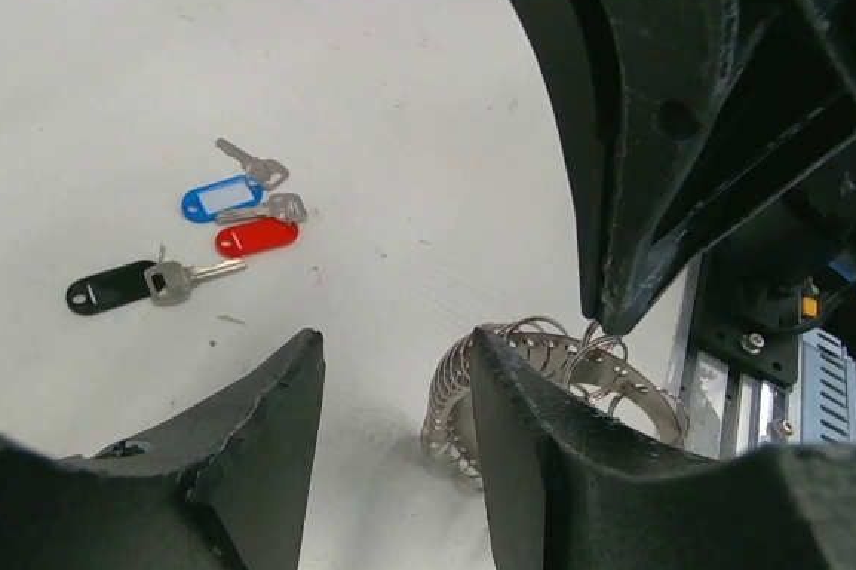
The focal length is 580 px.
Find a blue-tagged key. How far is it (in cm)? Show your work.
Location: (242, 190)
Edge pixels: (183, 211), (260, 185)
Apparent size = √((260 - 183)² + (211 - 185)²) = 81 px
Real size ≈ 4.9 cm
Distance = focal length · real size / apparent size = 580 · 4.9 / 81 = 35.1 cm
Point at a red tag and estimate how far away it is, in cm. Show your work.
Location: (258, 235)
Edge pixels: (217, 246), (296, 226)
Apparent size = √((296 - 217)² + (246 - 226)²) = 81 px
Real size ≈ 4.7 cm
Distance = focal length · real size / apparent size = 580 · 4.7 / 81 = 33.7 cm
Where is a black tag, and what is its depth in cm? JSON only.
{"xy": [100, 293], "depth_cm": 29.5}
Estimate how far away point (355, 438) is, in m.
0.28
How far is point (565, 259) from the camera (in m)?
0.39
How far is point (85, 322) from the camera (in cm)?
28.6
